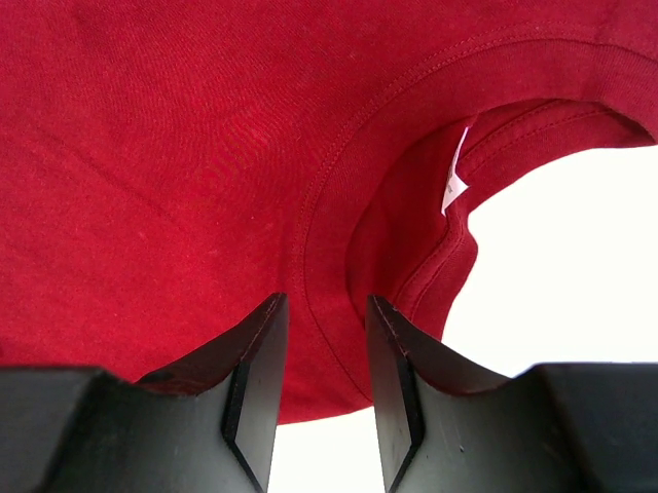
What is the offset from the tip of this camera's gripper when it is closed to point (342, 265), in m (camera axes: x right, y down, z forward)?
(0.008, -0.012, 0.027)

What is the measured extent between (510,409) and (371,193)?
12.8 centimetres

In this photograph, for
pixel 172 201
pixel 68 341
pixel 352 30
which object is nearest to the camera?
pixel 352 30

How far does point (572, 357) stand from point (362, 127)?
0.188 meters

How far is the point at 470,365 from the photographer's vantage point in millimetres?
81

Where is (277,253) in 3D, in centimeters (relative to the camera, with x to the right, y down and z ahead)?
(-2.0, 0.4, 17.1)

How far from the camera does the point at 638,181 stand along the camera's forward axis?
0.587ft

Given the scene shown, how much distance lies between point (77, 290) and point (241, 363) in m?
0.126

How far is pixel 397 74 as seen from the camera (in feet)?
0.463

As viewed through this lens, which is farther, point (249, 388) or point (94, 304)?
point (94, 304)

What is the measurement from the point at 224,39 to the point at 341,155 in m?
0.056

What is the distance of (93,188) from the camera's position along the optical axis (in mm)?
151

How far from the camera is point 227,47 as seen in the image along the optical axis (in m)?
0.133

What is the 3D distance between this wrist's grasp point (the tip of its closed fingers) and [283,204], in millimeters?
42

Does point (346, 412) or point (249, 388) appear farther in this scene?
point (346, 412)

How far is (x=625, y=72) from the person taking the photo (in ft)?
0.472

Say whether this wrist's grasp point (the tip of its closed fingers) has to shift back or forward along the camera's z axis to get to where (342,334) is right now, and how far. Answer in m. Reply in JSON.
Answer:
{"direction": "forward", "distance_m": 0.041}

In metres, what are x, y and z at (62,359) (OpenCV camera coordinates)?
(-0.124, 0.054, 0.189)

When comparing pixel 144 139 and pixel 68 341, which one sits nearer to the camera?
pixel 144 139

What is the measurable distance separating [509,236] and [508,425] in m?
0.164

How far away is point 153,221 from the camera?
160 millimetres

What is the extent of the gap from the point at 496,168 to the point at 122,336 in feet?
0.586

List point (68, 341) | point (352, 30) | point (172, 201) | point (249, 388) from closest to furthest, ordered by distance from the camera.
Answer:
point (249, 388) < point (352, 30) < point (172, 201) < point (68, 341)

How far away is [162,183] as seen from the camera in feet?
0.501

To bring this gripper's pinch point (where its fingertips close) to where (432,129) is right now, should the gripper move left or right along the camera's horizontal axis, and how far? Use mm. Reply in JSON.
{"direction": "right", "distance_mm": 40}

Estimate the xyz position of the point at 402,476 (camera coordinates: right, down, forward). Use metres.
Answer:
(0.015, 0.044, 0.076)

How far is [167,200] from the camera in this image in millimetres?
156
